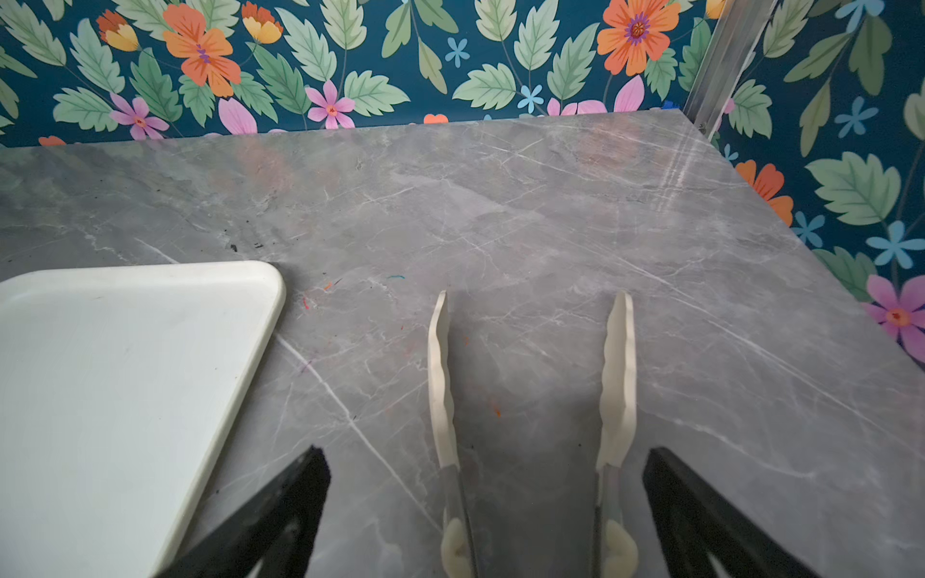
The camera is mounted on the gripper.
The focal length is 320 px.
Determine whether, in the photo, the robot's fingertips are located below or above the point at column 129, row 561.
above
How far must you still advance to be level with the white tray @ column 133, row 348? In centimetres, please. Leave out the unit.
10.7
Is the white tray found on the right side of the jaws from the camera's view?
no
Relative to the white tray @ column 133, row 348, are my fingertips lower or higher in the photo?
lower
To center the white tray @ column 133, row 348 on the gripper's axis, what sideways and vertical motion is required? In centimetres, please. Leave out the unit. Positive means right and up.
(-22.2, -4.2)
